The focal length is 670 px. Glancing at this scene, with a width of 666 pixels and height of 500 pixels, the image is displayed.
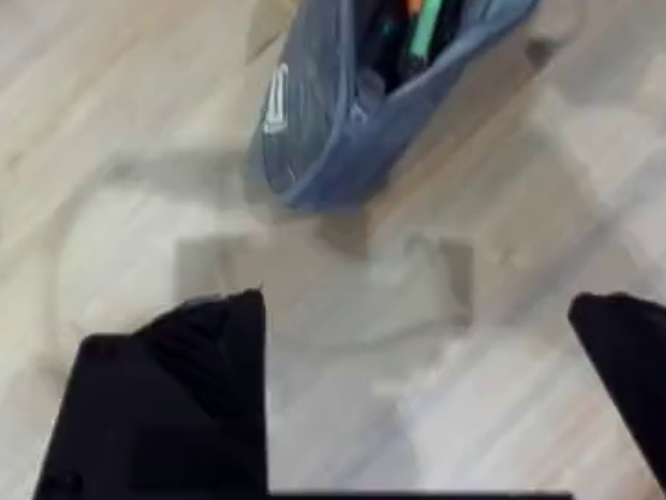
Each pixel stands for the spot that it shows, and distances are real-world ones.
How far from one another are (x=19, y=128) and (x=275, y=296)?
0.642 feet

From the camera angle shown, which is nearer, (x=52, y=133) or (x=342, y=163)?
(x=342, y=163)

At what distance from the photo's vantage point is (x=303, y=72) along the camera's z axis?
1.253 ft

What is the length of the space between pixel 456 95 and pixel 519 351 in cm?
17.5

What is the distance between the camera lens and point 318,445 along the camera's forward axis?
0.440m

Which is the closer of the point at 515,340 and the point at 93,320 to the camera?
the point at 93,320

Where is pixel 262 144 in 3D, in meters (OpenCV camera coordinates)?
(-0.043, -0.064, 0.407)

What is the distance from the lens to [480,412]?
1.498 feet

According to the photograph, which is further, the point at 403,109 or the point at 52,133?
the point at 52,133

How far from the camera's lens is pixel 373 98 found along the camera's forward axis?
351 millimetres

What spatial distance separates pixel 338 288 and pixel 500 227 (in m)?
0.116

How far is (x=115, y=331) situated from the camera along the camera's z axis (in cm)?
42.5

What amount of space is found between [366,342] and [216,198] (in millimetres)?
136

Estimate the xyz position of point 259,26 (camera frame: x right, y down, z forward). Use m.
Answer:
(-0.048, -0.144, 0.434)

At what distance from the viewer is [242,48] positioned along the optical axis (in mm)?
432

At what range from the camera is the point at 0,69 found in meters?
0.409

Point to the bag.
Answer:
(393, 74)

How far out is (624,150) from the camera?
47.1cm
